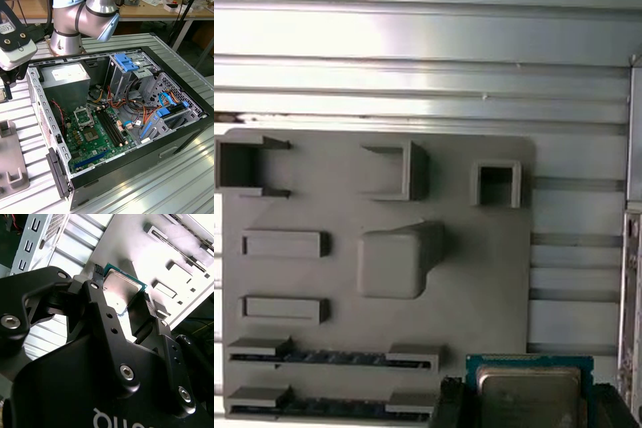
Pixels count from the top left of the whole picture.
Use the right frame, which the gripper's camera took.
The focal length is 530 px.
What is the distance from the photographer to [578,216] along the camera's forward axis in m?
0.365

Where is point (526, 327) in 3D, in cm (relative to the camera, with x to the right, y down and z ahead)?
(7.0, 8.1, 36.8)

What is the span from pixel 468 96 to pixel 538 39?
2.49 inches

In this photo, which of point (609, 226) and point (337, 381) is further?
point (337, 381)

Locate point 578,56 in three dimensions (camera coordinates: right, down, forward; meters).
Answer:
(0.105, -0.110, 0.362)

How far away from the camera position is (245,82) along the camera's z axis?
1.311ft

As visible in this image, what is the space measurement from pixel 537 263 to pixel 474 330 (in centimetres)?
6.5

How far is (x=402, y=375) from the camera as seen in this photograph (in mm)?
378

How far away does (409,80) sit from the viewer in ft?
1.251

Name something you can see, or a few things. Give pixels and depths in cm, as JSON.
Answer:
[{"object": "cpu", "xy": [528, 417], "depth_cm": 14.6}, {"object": "grey fixture plate", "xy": [377, 252], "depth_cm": 23.7}]

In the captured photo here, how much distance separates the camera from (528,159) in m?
0.366

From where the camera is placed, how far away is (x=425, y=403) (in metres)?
0.360

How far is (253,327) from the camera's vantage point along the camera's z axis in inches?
15.56

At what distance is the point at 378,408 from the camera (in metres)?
0.374

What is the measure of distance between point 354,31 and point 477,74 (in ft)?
0.299

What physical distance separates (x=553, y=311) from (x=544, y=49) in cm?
18.5
